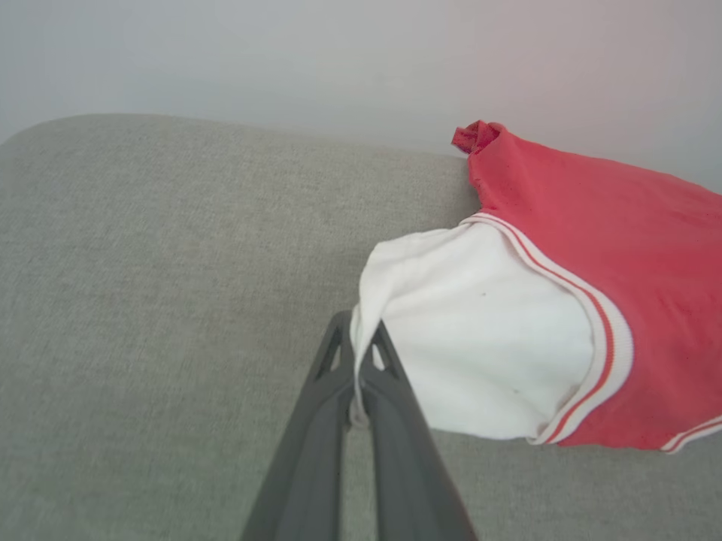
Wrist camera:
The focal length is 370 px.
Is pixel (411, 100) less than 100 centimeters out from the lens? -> yes
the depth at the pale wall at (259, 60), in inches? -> 15.8 inches from the camera.
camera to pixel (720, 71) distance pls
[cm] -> It's about 34.9 centimeters away.
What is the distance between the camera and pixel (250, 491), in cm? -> Looks like 17.0 centimeters.
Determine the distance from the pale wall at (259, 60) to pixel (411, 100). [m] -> Roughly 0.177 meters in a straight line.
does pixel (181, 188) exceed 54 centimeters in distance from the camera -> no
